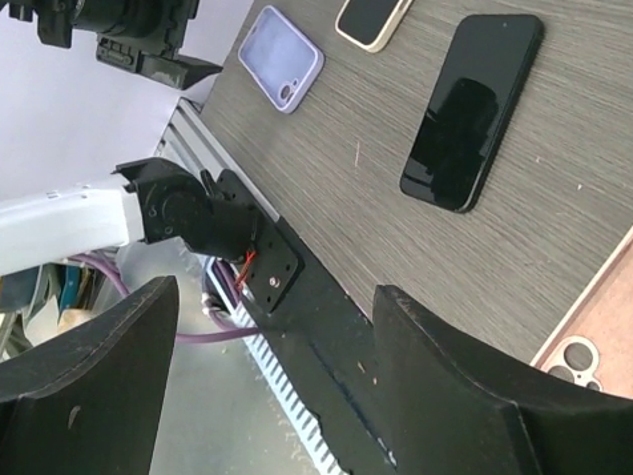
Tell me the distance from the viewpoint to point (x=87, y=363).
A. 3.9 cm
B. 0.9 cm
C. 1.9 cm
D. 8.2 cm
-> D. 8.2 cm
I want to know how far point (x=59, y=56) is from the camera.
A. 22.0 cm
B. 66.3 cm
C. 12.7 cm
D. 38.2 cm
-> B. 66.3 cm
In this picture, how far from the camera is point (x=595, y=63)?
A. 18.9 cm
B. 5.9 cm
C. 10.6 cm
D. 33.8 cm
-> D. 33.8 cm
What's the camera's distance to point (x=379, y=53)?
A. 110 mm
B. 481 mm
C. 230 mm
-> B. 481 mm
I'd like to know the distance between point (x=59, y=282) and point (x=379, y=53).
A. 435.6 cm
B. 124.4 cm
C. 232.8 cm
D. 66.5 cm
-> D. 66.5 cm
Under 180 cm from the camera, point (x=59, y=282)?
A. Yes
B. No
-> A. Yes
